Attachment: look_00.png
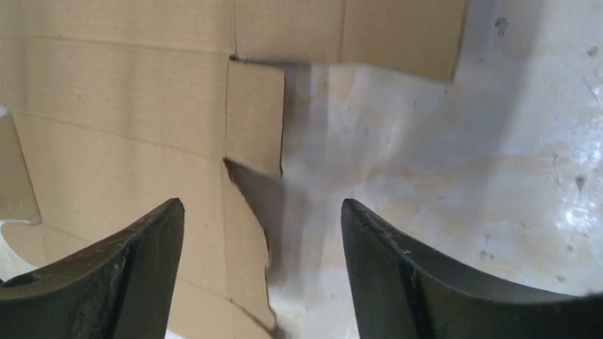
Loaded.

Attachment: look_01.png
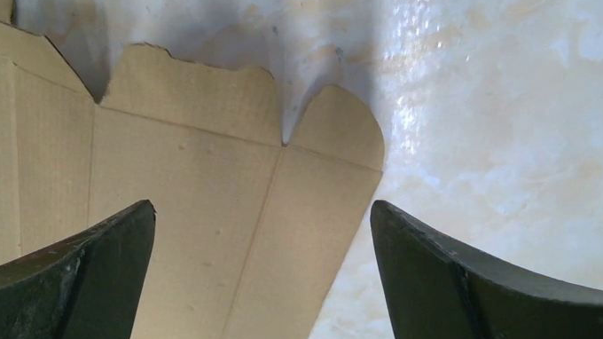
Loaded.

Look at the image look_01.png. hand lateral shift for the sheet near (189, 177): left: 1.6 inches
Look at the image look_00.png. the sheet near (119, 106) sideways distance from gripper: left: 3.3 inches
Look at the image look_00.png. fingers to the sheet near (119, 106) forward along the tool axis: 3.2 inches
